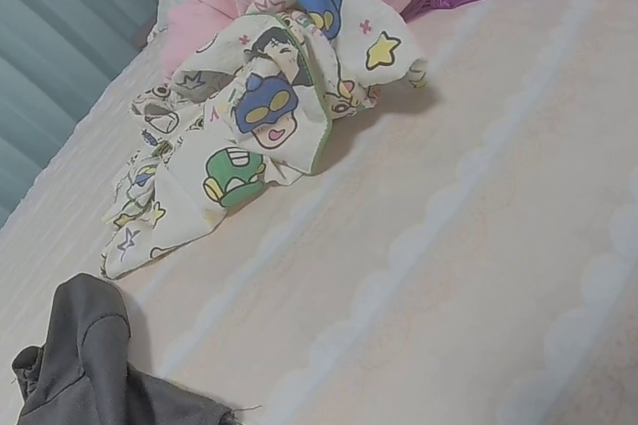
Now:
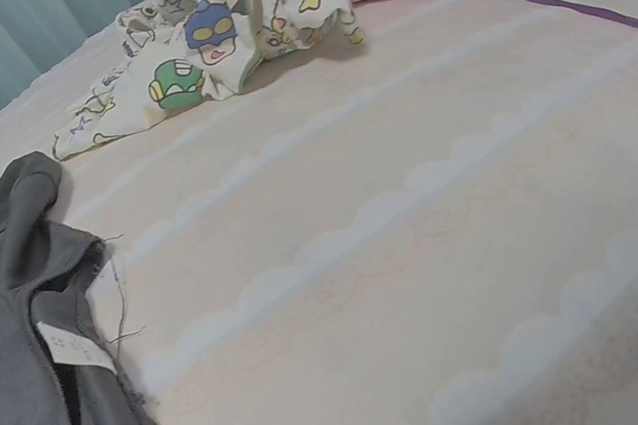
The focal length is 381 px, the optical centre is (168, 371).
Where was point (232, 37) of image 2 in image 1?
[290, 111]
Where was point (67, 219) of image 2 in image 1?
[157, 368]
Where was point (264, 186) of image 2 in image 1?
[415, 314]
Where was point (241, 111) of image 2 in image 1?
[328, 201]
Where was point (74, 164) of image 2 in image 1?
[133, 283]
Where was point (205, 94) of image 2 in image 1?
[269, 181]
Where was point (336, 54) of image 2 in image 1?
[406, 106]
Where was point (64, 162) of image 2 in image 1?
[120, 282]
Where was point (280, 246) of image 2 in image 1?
[471, 405]
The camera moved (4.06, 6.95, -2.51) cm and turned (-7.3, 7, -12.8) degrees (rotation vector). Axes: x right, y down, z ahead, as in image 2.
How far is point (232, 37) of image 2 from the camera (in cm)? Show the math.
In image 1: (290, 111)
Lens distortion: too large to triangulate
Estimated depth ≈ 20.9 cm
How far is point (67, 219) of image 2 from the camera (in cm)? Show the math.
In image 1: (157, 368)
Lens distortion: too large to triangulate
Estimated depth ≈ 25.3 cm
